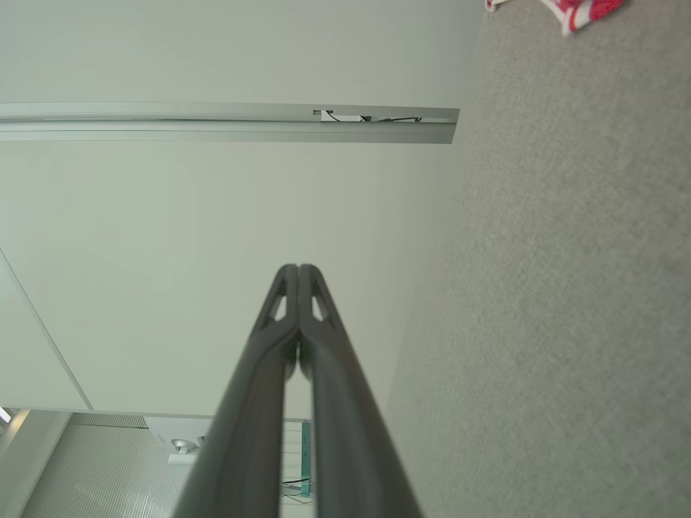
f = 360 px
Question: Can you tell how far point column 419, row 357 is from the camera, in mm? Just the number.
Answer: 440

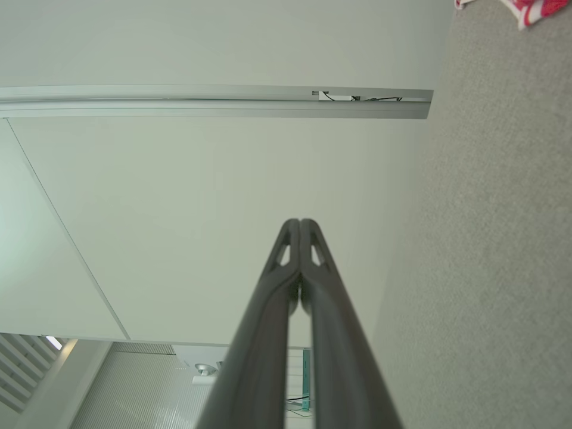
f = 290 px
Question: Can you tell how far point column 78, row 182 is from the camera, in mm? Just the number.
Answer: 813

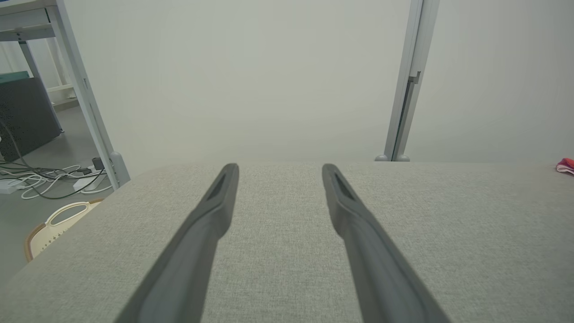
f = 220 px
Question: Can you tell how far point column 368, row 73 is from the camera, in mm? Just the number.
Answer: 634

